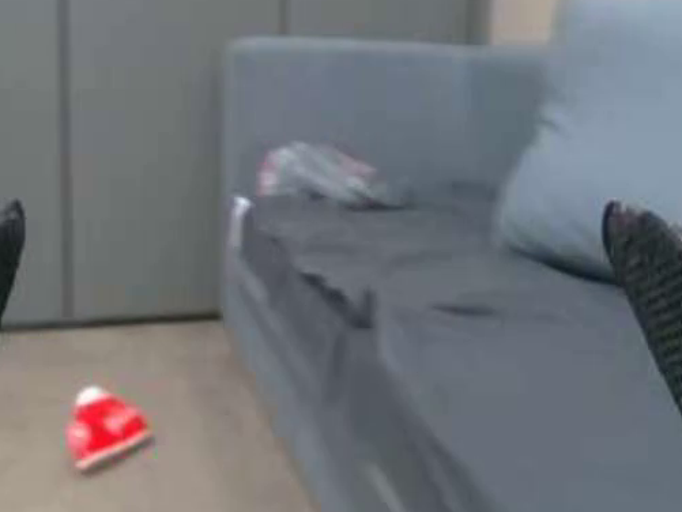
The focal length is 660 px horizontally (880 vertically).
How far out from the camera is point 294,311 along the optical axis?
972 mm

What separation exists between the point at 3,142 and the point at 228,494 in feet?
2.938

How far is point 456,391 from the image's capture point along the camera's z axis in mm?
628

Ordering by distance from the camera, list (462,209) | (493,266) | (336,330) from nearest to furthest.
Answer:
(336,330), (493,266), (462,209)

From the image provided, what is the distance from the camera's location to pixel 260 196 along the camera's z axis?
1.365 metres

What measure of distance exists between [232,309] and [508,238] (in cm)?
69.0

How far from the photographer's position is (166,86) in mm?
1604

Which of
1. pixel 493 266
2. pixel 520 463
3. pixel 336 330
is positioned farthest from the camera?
pixel 493 266

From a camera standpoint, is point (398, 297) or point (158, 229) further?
point (158, 229)

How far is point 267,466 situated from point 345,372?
420 mm

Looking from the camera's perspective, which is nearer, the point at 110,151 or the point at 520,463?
the point at 520,463

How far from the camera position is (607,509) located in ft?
1.632

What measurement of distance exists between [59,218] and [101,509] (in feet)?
2.470

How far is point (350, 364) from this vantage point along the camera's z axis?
0.771m

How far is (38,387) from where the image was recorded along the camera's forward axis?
4.297 ft

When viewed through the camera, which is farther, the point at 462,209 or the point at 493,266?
the point at 462,209

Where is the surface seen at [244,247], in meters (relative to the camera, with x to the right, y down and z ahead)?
(-0.196, -0.013, 1.319)

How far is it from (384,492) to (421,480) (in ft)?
0.344

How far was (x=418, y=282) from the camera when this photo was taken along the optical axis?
2.991ft

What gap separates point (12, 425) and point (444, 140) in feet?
3.581

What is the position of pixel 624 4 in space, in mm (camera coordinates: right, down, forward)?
(469, -317, 1164)

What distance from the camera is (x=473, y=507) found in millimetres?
520

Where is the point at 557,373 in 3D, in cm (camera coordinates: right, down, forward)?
(21.1, 8.7, 69.6)
